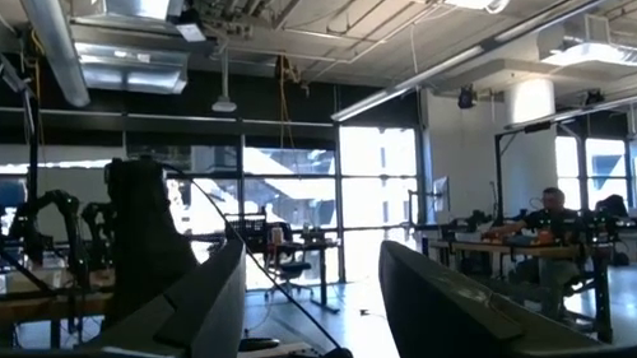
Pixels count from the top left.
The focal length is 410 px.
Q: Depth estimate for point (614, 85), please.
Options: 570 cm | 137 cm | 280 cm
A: 570 cm
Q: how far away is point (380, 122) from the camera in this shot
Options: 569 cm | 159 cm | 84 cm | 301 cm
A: 569 cm
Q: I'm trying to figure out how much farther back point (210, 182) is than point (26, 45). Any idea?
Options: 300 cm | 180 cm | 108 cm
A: 108 cm
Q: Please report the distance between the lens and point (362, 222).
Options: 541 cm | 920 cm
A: 541 cm
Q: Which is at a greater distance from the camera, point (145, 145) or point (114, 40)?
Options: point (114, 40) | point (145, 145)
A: point (145, 145)
